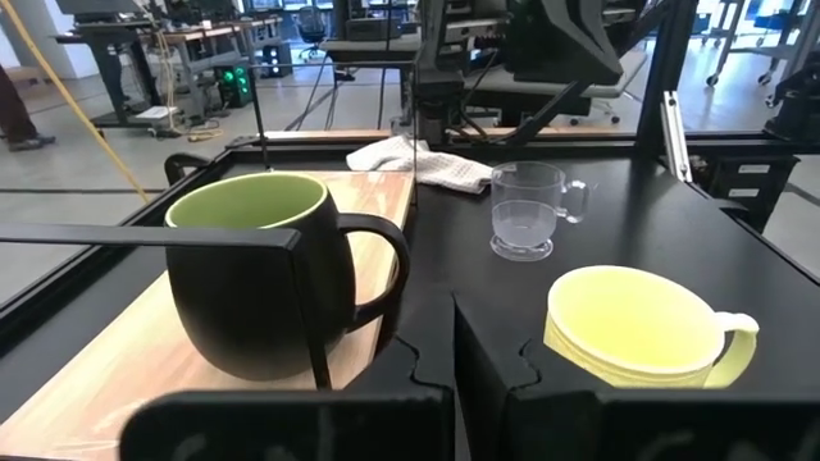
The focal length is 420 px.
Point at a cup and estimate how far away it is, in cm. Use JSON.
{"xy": [240, 287], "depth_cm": 21.2}
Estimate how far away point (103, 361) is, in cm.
28.9
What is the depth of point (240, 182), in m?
0.267
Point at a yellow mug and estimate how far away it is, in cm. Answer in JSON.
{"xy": [633, 327], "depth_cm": 25.3}
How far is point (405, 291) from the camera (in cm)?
41.1
